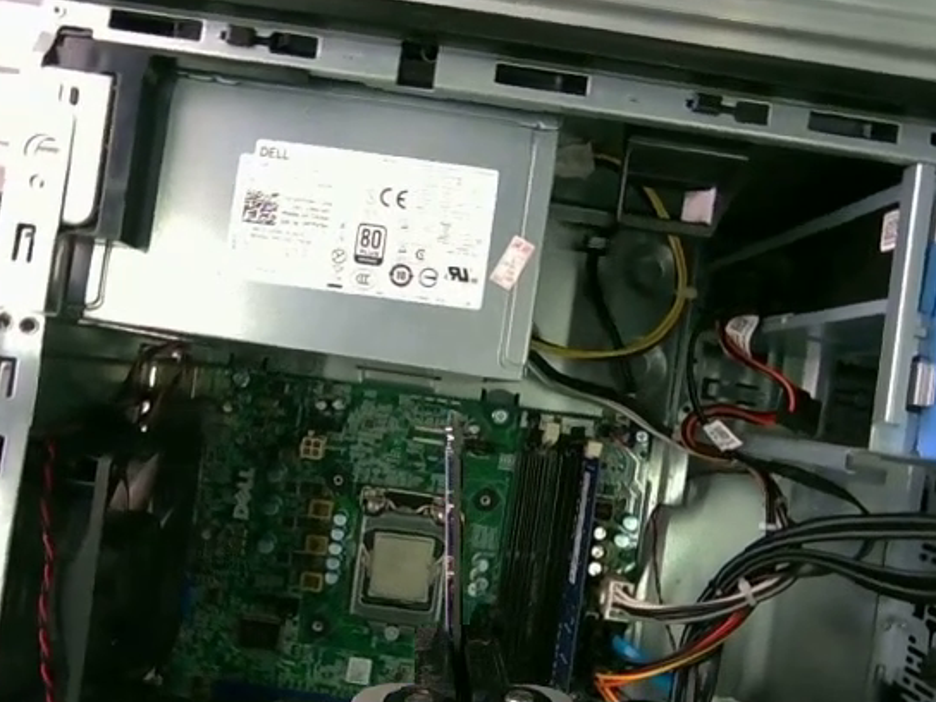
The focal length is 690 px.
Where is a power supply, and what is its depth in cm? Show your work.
Location: (320, 241)
Edge pixels: (158, 198), (538, 251)
Size in pixels = sqrt((538 - 158)^2 + (251 - 198)^2) = 384 px
Actual size ≈ 11.4 cm
Distance = focal length * actual size / size in pixels = 690 * 11.4 / 384 = 20.5 cm
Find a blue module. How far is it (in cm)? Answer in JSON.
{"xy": [582, 551], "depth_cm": 32.7}
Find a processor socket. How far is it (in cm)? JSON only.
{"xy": [400, 570], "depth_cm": 33.8}
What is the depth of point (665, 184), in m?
0.208
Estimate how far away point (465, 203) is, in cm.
20.3
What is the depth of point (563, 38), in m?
0.187
